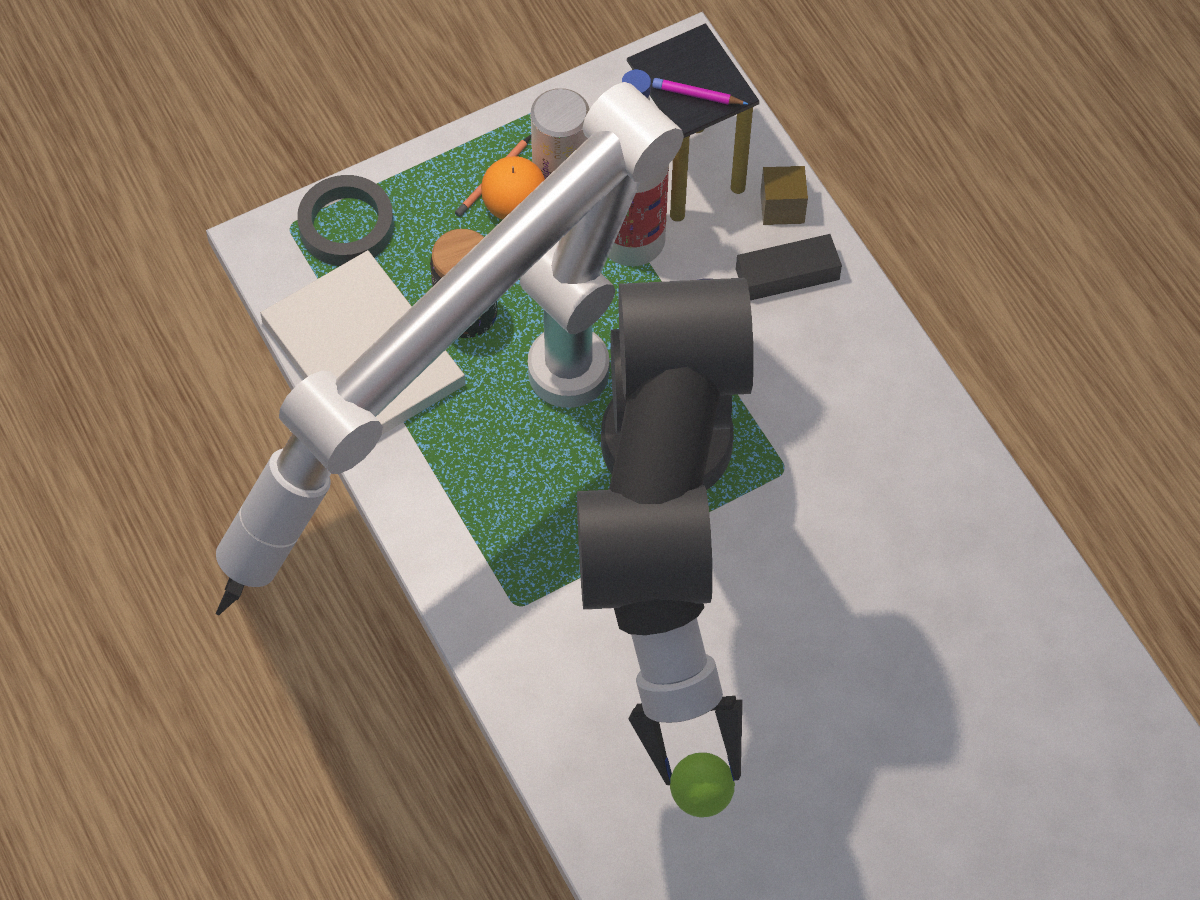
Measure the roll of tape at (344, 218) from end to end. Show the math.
Actual span ≈ 10.7 cm
Edge pixels: (299, 229), (391, 208)
Apparent span = √((391 - 299)² + (229 - 208)²) = 94 px
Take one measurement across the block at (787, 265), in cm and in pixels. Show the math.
Actual span ≈ 5.2 cm
Edge pixels: (783, 244), (793, 289)
Apparent span = √((793 - 783)² + (289 - 244)²) = 46 px
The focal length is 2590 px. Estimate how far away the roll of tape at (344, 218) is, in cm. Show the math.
Depth = focal length × actual span / apparent span = 2590 × 10.7 / 94 = 294.8 cm
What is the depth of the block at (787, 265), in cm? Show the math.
Depth = focal length × actual span / apparent span = 2590 × 5.2 / 46 = 292.8 cm
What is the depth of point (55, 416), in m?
3.761
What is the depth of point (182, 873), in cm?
344.0
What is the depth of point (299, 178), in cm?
395.4
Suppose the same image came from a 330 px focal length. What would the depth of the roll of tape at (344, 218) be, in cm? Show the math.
Depth = focal length × actual span / apparent span = 330 × 10.7 / 94 = 37.6 cm
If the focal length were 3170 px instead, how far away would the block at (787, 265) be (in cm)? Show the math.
Depth = focal length × actual span / apparent span = 3170 × 5.2 / 46 = 358.3 cm
